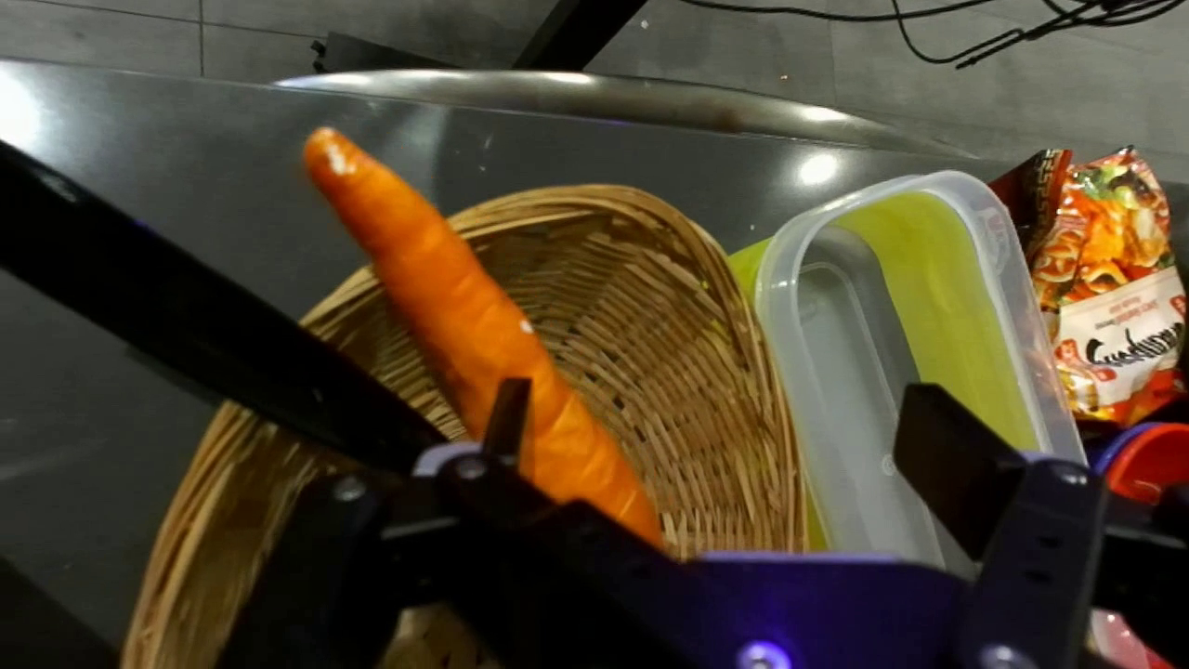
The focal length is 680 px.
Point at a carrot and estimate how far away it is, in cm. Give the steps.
Location: (520, 362)
Edges: (434, 377), (524, 314)
Apparent size = sqrt((524 - 434)^2 + (377 - 314)^2) = 110 px
Real size ≈ 2.6 cm
Depth = focal length * real size / apparent size = 680 * 2.6 / 110 = 16.1 cm
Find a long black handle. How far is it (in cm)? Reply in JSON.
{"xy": [187, 302], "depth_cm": 14.4}
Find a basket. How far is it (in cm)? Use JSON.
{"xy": [669, 372], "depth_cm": 22.8}
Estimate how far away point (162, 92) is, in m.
0.209
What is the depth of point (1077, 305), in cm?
31.9
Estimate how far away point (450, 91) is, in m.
0.326
